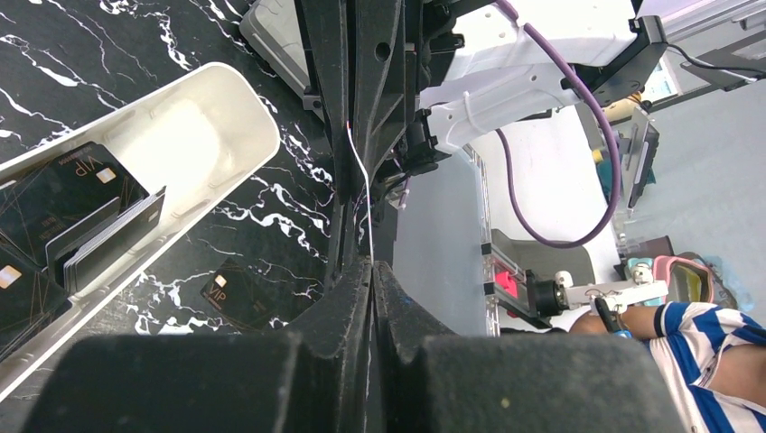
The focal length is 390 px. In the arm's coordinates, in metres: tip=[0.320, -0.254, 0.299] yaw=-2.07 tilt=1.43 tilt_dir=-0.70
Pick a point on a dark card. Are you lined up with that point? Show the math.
Dark card: pixel (32, 297)
Going straight down, the gripper lands at: (84, 336)
Gap right in the image ≈ -0.054 m
Gap up in the image ≈ 0.009 m
Image right, in the arm's axes = (cos(yaw), sin(yaw)) = (cos(-2.07), sin(-2.07)) = (-0.479, -0.878)
Image up, in the arm's axes = (-sin(yaw), cos(yaw)) = (0.878, -0.479)
Move = gap right × image right + gap up × image up = -0.054 × (-0.479, -0.878) + 0.009 × (0.878, -0.479) = (0.034, 0.043) m
New position = tip + move = (0.320, -0.254) + (0.034, 0.043) = (0.354, -0.211) m
Length of the move = √(0.034² + 0.043²) = 0.055 m
Lined up (within 0.02 m)? 0.055 ≥ 0.02, so no
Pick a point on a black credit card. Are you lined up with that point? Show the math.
Black credit card: pixel (232, 292)
Going straight down, the gripper lands at: (84, 336)
Gap right in the image ≈ 0.120 m
Gap up in the image ≈ 0.061 m
Image right, in the arm's axes = (cos(yaw), sin(yaw)) = (cos(-2.07), sin(-2.07)) = (-0.479, -0.878)
Image up, in the arm's axes = (-sin(yaw), cos(yaw)) = (0.878, -0.479)
Move = gap right × image right + gap up × image up = 0.120 × (-0.479, -0.878) + 0.061 × (0.878, -0.479) = (-0.004, -0.135) m
New position = tip + move = (0.320, -0.254) + (-0.004, -0.135) = (0.316, -0.389) m
Length of the move = √((-0.004)² + (-0.135)²) = 0.135 m
Lined up (within 0.02 m)? 0.135 ≥ 0.02, so no
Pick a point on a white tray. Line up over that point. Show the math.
White tray: pixel (192, 137)
Going straight down, the gripper lands at: (84, 336)
Gap right in the image ≈ 0.041 m
Gap up in the image ≈ 0.214 m
Image right, in the arm's axes = (cos(yaw), sin(yaw)) = (cos(-2.07), sin(-2.07)) = (-0.479, -0.878)
Image up, in the arm's axes = (-sin(yaw), cos(yaw)) = (0.878, -0.479)
Move = gap right × image right + gap up × image up = 0.041 × (-0.479, -0.878) + 0.214 × (0.878, -0.479) = (0.168, -0.139) m
New position = tip + move = (0.320, -0.254) + (0.168, -0.139) = (0.488, -0.393) m
Length of the move = √(0.168² + (-0.139)²) = 0.218 m
Lined up already (within 0.02 m)? 0.218 ≥ 0.02, so no
